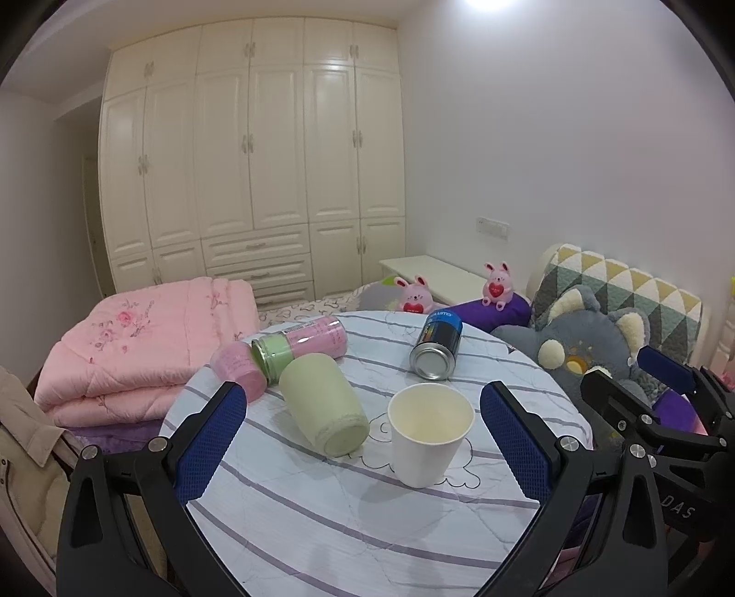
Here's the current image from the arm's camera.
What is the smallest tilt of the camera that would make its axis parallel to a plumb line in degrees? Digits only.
68
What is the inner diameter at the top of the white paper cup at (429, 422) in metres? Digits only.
0.066
